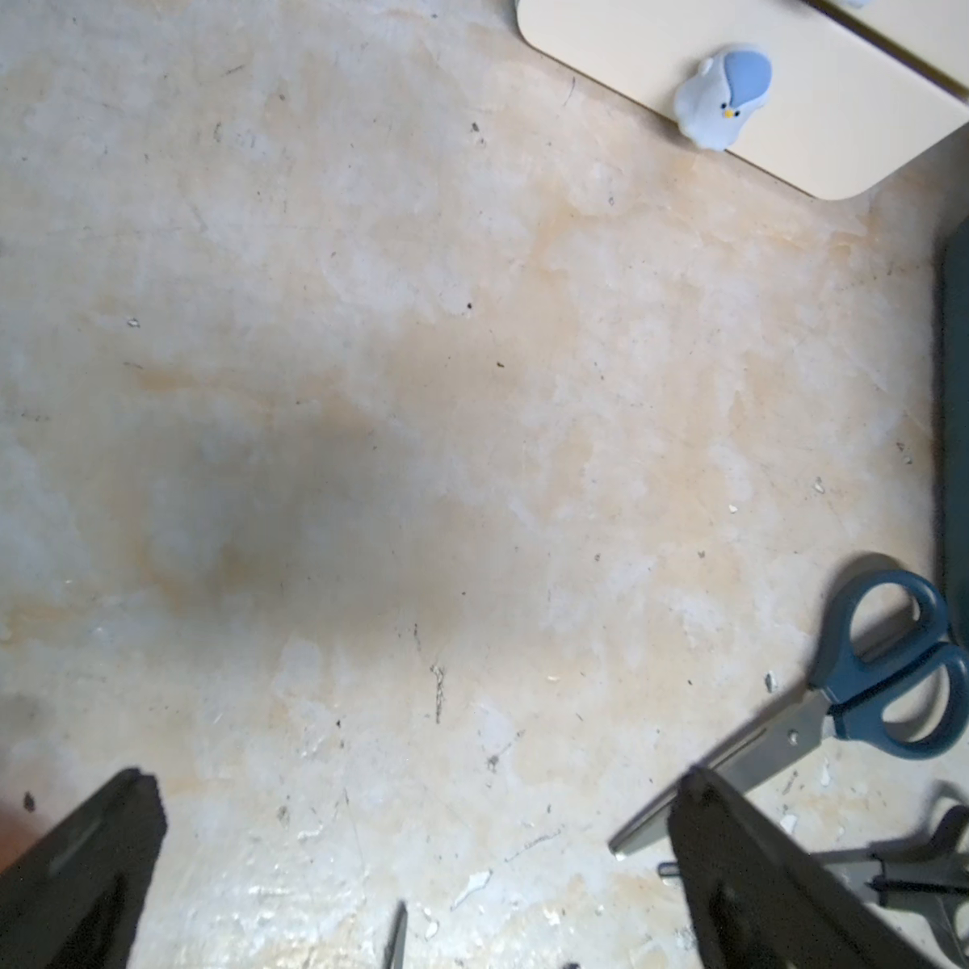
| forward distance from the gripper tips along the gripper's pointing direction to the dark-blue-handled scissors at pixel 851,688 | 8.5cm |
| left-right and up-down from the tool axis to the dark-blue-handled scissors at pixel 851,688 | right by 15.8cm, then down by 6.5cm |
